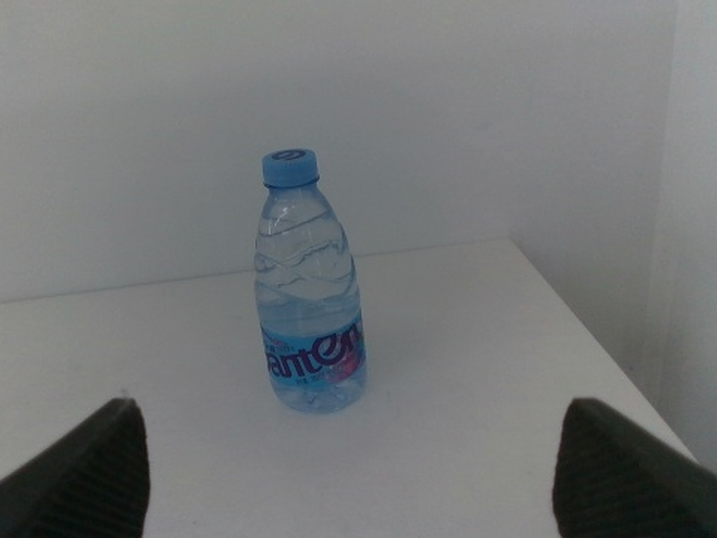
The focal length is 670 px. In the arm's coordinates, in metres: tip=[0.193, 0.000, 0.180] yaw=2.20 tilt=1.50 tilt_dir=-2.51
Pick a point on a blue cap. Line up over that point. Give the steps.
Blue cap: at (289, 163)
Going straight down, the gripper lands: below the picture
Gap right in the picture ≈ -0.025 m
Gap up in the picture ≈ 0.271 m
Picture right, in the arm's axes = (cos(yaw), sin(yaw)) = (cos(2.20), sin(2.20)) = (-0.589, 0.808)
Picture up, in the arm's axes = (-sin(yaw), cos(yaw)) = (-0.808, -0.589)
Move = gap right × picture right + gap up × picture up = -0.025 × (-0.589, 0.808) + 0.271 × (-0.808, -0.589) = (-0.204, -0.180) m
Target = tip + move = (0.193, 0.000) + (-0.204, -0.180) = (-0.011, -0.180) m
Distance to move = √((-0.204)² + (-0.180)²) = 0.272 m
Lined up before the move (within 0.02 m)? 0.272 ≥ 0.02, so no
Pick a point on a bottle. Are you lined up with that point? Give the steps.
Bottle: at (305, 286)
Going straight down, the gripper lands: below the picture
Gap right in the picture ≈ -0.022 m
Gap up in the picture ≈ 0.261 m
Picture right, in the arm's axes = (cos(yaw), sin(yaw)) = (cos(2.20), sin(2.20)) = (-0.589, 0.808)
Picture up, in the arm's axes = (-sin(yaw), cos(yaw)) = (-0.808, -0.589)
Move = gap right × picture right + gap up × picture up = -0.022 × (-0.589, 0.808) + 0.261 × (-0.808, -0.589) = (-0.198, -0.172) m
Target = tip + move = (0.193, 0.000) + (-0.198, -0.172) = (-0.005, -0.172) m
Distance to move = √((-0.198)² + (-0.172)²) = 0.262 m
Lined up (within 0.02 m)? 0.262 ≥ 0.02, so no
